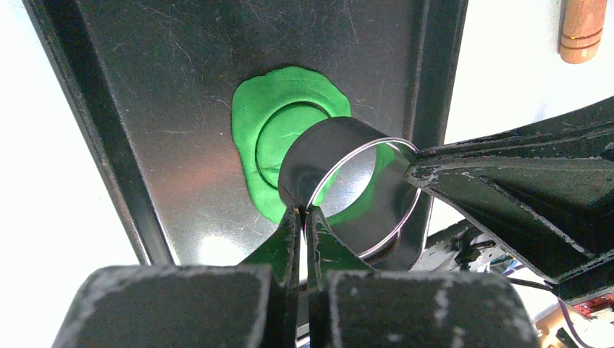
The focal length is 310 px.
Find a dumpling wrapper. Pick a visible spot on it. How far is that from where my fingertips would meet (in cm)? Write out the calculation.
Where the fingertips would meet: at (304, 212), depth ≈ 14.9 cm
Dumpling wrapper: at (280, 138), depth ≈ 21.4 cm
Forward = object depth − fingertip depth = 21.4 − 14.9 = 6.5 cm
Right of the fingertips ≈ -1.7 cm
Down from the fingertips ≈ -4.3 cm
Total distance = √(forward² + right² + down²) = √(6.5² + (-1.7)² + (-4.3)²) = 8.0 cm
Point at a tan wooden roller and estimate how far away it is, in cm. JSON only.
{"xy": [583, 29], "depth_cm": 27.9}
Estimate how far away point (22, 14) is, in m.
0.138
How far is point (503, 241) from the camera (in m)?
0.143
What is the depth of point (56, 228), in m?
0.182
